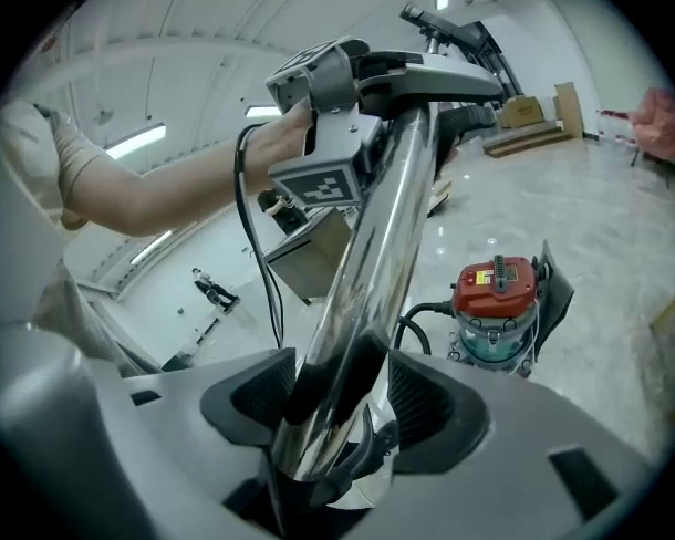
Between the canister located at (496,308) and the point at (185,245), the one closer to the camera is the canister located at (496,308).
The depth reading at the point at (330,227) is 131 cm.
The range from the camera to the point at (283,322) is 192 cm.
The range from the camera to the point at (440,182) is 253 cm.
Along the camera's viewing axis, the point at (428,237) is 157 cm out.
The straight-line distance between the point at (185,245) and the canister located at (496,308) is 596 cm.
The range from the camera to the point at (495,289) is 39 cm.
